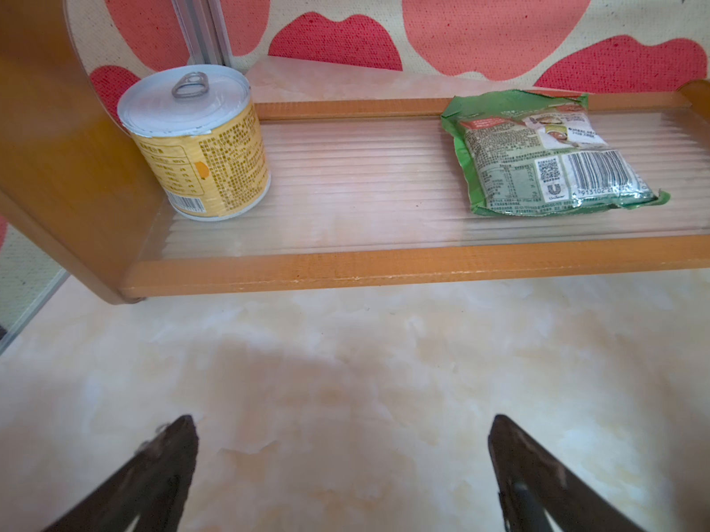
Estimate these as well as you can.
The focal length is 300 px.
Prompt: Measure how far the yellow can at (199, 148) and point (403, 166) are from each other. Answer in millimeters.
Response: 149

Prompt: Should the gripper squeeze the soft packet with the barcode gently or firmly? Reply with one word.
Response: Gently

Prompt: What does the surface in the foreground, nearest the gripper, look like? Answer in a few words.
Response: A pale, marble-patterned surface

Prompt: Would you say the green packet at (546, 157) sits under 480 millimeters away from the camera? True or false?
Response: true

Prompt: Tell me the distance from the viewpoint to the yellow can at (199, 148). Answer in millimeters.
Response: 162

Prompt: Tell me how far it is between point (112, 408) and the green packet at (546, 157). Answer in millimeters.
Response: 294

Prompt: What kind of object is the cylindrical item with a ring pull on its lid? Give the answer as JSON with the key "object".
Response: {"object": "can"}

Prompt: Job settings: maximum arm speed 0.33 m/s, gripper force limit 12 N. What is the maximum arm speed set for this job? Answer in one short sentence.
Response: The maximum arm speed is 0.33 m/s.

